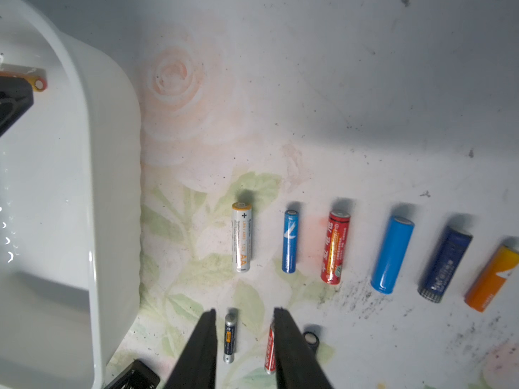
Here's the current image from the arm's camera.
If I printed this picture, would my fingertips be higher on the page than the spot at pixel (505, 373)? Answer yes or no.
yes
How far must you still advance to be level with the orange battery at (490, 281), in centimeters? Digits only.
5.0
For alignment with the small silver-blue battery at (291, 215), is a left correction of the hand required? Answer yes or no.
no
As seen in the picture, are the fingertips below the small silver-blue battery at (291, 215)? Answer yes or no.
yes
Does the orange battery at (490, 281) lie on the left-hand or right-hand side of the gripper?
right
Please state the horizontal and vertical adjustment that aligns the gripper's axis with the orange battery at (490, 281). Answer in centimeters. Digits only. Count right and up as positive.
16.1, -3.4
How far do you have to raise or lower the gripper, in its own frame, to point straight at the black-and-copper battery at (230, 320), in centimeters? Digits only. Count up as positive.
-10.0
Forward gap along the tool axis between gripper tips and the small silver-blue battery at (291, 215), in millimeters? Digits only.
77
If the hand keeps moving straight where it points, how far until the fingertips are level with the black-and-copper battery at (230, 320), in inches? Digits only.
2.8
